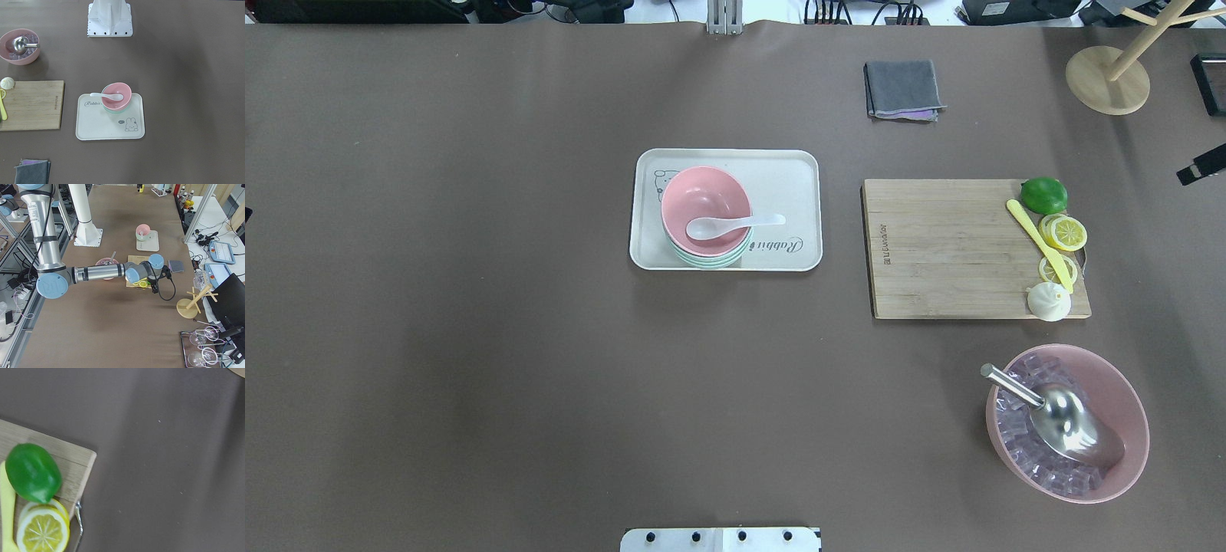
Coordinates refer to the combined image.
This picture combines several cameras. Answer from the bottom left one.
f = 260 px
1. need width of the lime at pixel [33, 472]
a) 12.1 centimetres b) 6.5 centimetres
b)
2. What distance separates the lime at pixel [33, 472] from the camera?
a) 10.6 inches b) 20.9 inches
a)
